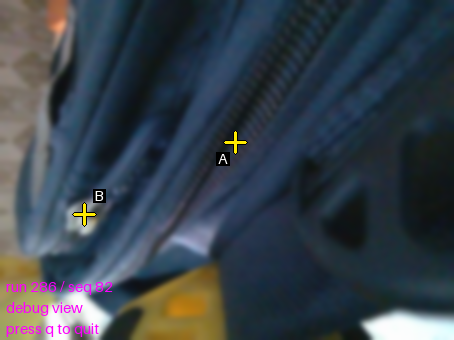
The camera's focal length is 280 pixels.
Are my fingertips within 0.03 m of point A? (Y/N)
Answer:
N
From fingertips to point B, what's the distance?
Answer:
0.059 m
